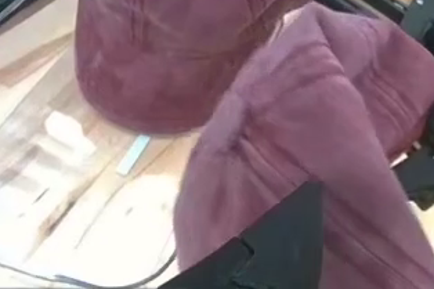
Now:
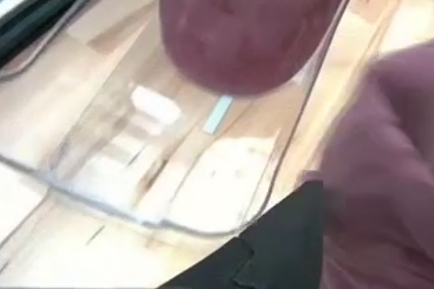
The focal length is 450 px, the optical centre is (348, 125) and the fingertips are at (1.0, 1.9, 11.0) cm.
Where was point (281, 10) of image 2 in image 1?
[203, 52]
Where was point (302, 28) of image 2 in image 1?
[224, 70]
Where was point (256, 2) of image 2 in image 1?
[177, 44]
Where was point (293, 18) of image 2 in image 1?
[216, 61]
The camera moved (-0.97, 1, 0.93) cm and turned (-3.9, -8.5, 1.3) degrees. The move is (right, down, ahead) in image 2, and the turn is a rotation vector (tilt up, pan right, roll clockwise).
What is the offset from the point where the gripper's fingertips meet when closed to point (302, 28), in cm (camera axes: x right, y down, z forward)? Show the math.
In image 1: (224, 70)
Lens distortion: small
Without the rotation = (224, 70) rotated by (3.9, 8.5, -1.3) degrees = (291, 43)
Disparity in y = 43 - 28 = 15 px
Pixels from centre = 43 - 125 = -82 px
Depth = (focal length * move down - pixels from centre * move ahead) / disparity = (450 * 1 - (-82) * 0.93) / 15 = (450 - (-76.26)) / 15 = 526.26 / 15 = 35.1 cm
Right of the camera = (x - centre x) * depth / focal length = (302 - 348) * 35.1 / 450 = -3.6 cm
Down from the camera = (y - centre y) * depth / focal length = (28 - 125) * 35.1 / 450 = -7.6 cm
Offset = (right, down, depth) - fingertips = (-3.6, -7.6, 35.1) - (1.0, 1.9, 11.0) = (-4.6, -9.5, 24.1) cm
Between the fingers? no
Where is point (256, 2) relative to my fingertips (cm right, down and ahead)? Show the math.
In image 1: (177, 44)
Lens distortion: small, but the parallax is too slight for a reliable depth
Estimated depth ≈ 31.8 cm
Right of the camera = (x - centre x) * depth / focal length = (256 - 348) * 31.8 / 450 = -6.5 cm
Down from the camera = (y - centre y) * depth / focal length = (2 - 125) * 31.8 / 450 = -8.7 cm
Offset = (right, down, depth) - fingertips = (-6.5, -8.7, 31.8) - (1.0, 1.9, 11.0) = (-7.5, -10.6, 20.8) cm
Between the fingers? no
